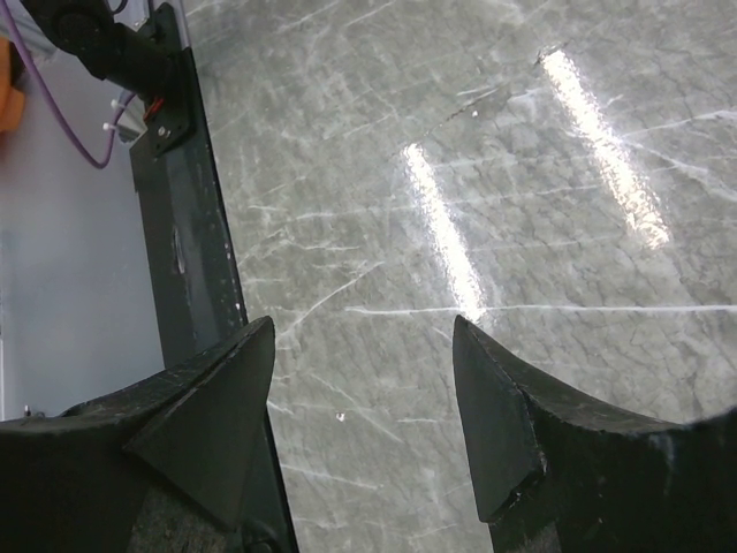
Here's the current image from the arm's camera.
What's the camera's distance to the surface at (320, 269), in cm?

38

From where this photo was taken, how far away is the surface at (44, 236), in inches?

26

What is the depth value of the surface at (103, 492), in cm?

6

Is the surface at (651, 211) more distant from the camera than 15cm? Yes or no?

Yes

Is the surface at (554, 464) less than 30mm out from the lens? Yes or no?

No

